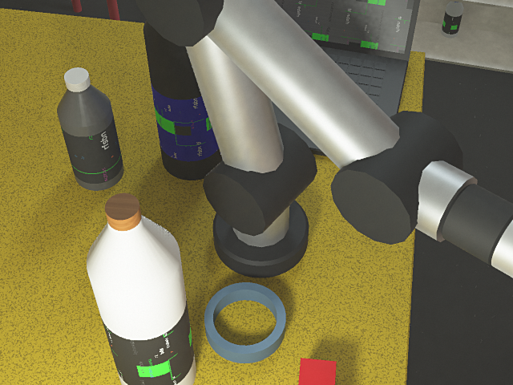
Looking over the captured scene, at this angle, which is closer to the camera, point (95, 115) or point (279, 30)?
point (279, 30)

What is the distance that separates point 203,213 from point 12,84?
396 millimetres

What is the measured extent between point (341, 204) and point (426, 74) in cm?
183.2

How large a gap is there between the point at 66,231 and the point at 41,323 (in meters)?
0.14

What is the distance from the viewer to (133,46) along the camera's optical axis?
131.1cm

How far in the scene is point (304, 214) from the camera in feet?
3.44

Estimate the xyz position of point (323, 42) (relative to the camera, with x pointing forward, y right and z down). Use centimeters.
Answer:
(128.6, 10.5, -23.5)

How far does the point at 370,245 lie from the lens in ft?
3.48

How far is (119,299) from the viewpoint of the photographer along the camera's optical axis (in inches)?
29.32

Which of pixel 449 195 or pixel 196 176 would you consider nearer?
pixel 449 195

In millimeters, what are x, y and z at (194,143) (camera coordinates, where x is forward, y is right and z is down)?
(1075, -82, -65)

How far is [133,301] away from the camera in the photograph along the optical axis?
74.6cm

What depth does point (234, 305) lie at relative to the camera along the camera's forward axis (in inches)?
39.55

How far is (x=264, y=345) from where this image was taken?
3.094 ft

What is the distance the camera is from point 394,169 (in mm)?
773

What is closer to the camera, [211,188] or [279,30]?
[279,30]

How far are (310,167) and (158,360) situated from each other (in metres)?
0.29
